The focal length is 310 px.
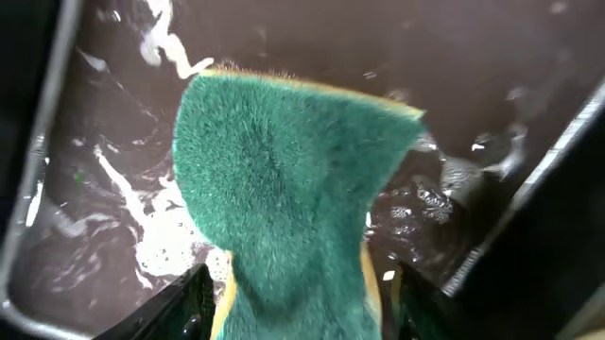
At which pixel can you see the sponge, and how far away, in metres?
(285,190), 0.085 metres

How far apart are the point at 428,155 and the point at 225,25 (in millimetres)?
83

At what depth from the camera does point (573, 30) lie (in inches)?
3.99

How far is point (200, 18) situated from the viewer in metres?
0.097

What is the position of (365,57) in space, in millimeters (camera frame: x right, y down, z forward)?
(21, -38, 102)

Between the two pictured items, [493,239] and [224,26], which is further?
[493,239]

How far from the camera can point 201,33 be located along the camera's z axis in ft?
0.321

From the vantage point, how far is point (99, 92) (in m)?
0.103

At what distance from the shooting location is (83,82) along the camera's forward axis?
0.101 meters

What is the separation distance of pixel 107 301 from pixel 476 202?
0.157m

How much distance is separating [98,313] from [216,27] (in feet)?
0.417

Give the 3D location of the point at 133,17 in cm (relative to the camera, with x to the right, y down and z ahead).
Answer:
(-5.3, -4.8, 9.6)

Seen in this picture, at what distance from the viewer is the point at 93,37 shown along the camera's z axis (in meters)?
0.097

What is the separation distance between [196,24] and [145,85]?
2.7 centimetres

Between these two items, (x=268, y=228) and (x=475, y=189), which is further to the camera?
(x=475, y=189)

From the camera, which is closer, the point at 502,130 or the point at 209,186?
the point at 209,186

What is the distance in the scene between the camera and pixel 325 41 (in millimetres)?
100

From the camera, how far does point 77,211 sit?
116mm
